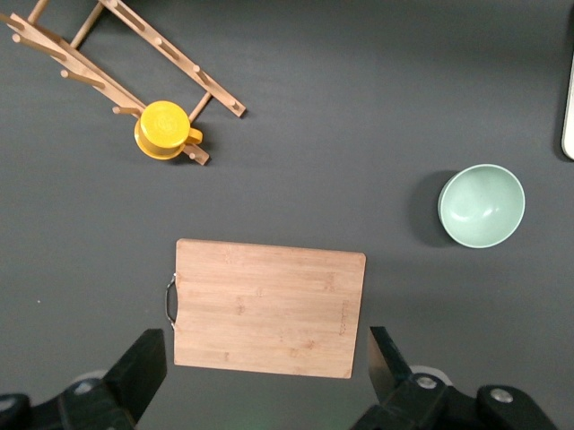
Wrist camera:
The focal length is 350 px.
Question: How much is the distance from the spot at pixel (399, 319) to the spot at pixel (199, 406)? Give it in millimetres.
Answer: roughly 416 millimeters

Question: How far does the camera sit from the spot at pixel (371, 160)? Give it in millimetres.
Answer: roughly 588 millimeters

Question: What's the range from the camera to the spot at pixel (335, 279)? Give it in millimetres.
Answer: roughly 608 millimeters

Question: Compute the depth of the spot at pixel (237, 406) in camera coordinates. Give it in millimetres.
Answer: roughly 665 millimeters

